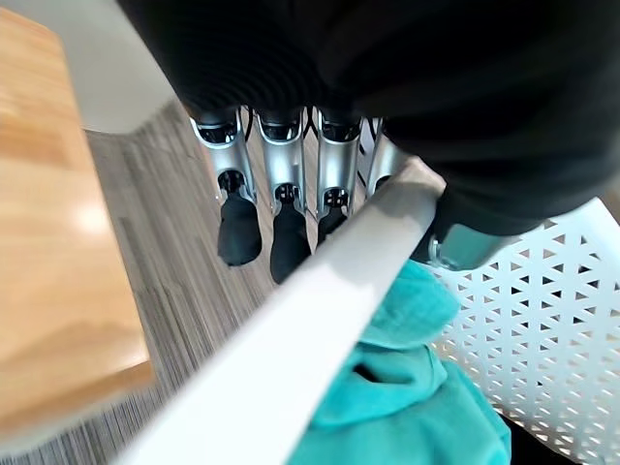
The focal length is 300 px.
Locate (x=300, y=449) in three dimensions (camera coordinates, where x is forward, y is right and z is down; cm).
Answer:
(11.6, -0.6, 7.5)

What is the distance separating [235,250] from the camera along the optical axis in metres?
0.12

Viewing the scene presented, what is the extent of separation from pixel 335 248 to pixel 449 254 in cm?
4.4

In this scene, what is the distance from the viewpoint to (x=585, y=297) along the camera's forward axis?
163 millimetres

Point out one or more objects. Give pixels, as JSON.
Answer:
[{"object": "teal cloth", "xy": [407, 388]}]

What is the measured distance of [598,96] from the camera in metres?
0.04

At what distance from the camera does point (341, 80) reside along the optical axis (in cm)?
6.2

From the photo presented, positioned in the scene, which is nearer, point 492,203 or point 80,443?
point 492,203

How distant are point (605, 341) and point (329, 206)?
171mm

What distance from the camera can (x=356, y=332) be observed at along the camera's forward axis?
0.222 ft

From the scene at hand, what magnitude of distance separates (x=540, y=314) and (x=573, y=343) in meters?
0.02

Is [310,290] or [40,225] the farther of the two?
[40,225]

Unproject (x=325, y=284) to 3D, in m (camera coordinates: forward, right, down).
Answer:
(0.068, 0.002, 0.007)

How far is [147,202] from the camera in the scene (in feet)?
2.58

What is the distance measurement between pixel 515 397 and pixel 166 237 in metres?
0.78

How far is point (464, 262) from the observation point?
95 mm

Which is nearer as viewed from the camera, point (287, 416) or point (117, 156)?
point (287, 416)

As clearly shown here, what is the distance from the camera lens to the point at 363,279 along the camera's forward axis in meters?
0.07
